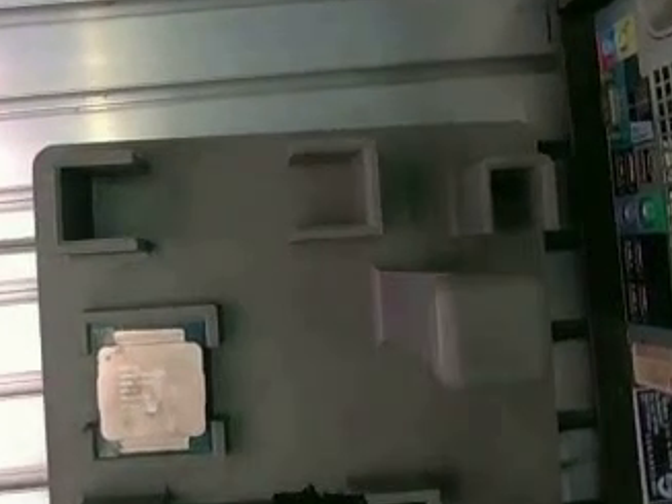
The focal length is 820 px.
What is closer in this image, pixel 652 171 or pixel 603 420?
pixel 652 171

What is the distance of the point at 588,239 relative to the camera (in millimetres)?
355

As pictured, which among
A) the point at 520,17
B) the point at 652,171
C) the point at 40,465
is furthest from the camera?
the point at 520,17

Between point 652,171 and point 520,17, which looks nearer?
point 652,171

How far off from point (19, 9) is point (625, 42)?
253 mm

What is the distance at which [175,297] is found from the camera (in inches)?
13.41

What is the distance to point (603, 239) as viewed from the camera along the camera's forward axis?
0.354 m

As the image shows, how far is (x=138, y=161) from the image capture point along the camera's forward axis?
1.028 feet

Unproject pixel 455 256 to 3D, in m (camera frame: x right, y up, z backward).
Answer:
(0.051, -0.001, -0.356)

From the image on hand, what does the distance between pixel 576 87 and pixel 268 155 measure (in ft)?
0.440

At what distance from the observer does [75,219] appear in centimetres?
31.4

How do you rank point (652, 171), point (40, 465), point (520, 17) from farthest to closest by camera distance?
point (520, 17) → point (40, 465) → point (652, 171)

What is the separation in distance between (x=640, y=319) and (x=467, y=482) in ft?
0.325

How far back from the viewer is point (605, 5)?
33.7cm

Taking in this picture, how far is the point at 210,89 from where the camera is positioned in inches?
13.79

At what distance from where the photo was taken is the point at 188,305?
341 millimetres

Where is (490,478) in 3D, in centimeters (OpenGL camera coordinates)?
(6.5, -9.6, -35.8)

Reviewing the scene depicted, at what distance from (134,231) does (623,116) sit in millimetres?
206

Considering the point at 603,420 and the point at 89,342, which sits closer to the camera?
the point at 89,342

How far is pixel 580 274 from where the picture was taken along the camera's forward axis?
36.7cm

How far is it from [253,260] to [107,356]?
72 millimetres

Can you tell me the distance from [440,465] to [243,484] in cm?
8.4

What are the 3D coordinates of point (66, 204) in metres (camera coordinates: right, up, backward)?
(-0.104, 0.018, -0.307)
